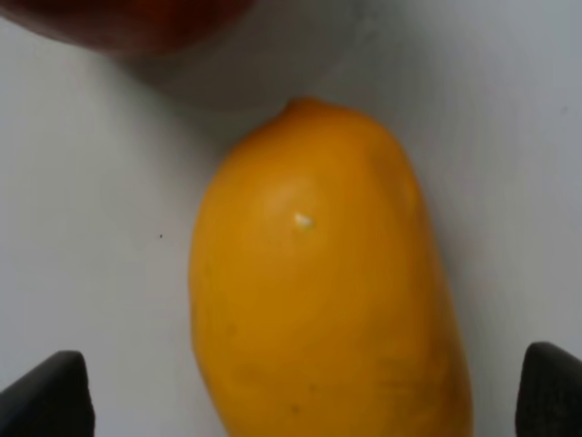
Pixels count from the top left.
Operator: From the camera, how far is the spot at (536, 279), in cm? No need to be exact.
Robot: ~17cm.
Operator: Identify whichever of the spot at (143, 303) and the spot at (319, 171) lies farther from the camera.
Robot: The spot at (143, 303).
Operator: Work out how far the spot at (117, 130) is from the spot at (503, 50). [cm] No need to be exact.
Robot: ~11cm.
Operator: Could you check which is nearer to the camera, the spot at (265, 196) or the spot at (503, 50)?
Robot: The spot at (265, 196).
Operator: Camera-to-spot at (117, 130) range, in cm? No need to be exact.
Robot: ~16cm.
Operator: At what distance from the camera does the spot at (43, 336) appear, in cm? No need to be exact.
Robot: ~17cm.
Operator: Between the spot at (319, 171) and the spot at (536, 279), how far is it, in cm? No need to be exact.
Robot: ~9cm.
